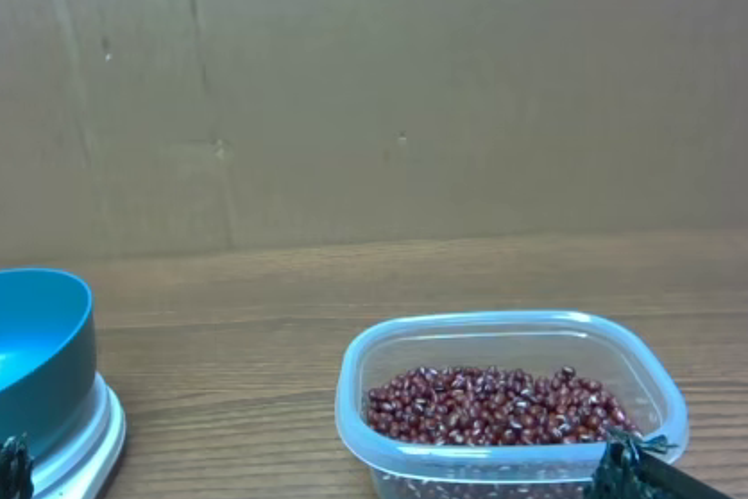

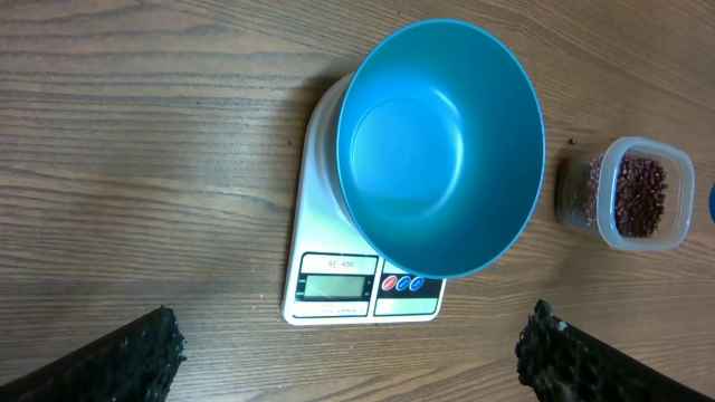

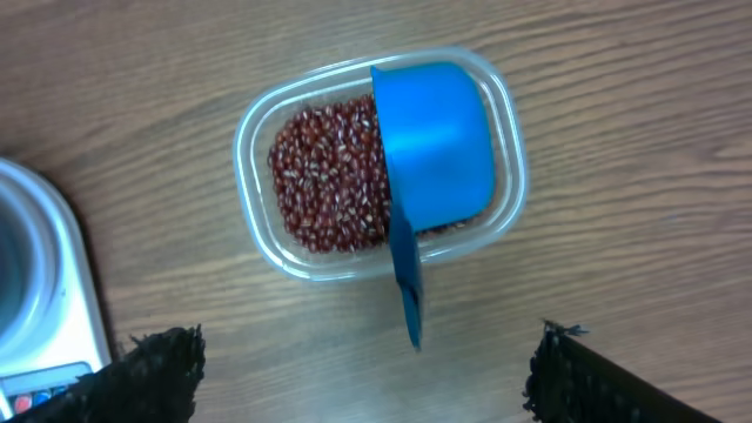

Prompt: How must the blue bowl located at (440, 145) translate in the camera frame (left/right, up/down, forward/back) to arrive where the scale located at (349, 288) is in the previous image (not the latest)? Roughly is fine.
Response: 8 cm to the left, 12 cm down, 0 cm back

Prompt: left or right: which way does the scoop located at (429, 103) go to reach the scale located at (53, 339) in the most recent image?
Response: Left

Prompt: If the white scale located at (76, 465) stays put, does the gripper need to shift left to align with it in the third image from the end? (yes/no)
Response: Yes

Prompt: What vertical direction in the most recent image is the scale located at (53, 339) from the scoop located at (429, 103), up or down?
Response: Down

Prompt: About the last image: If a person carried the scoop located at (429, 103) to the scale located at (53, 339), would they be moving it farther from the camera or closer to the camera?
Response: Farther

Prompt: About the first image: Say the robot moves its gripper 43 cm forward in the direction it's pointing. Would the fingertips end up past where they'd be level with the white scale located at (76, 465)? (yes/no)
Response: Yes

